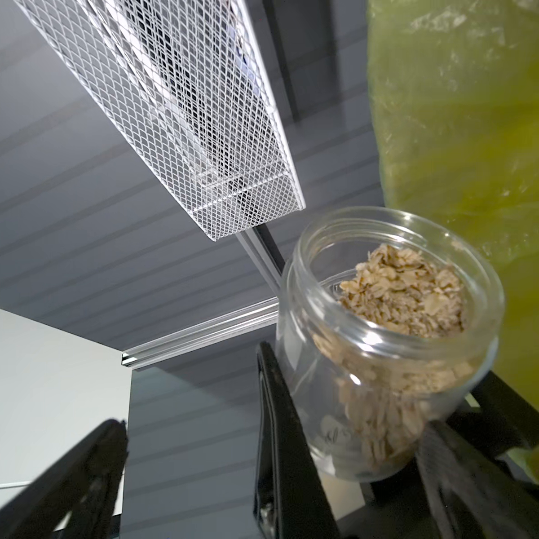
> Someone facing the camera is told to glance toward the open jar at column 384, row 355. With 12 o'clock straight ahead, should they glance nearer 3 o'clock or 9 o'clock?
9 o'clock.
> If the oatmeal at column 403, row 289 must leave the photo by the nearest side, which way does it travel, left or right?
Right.
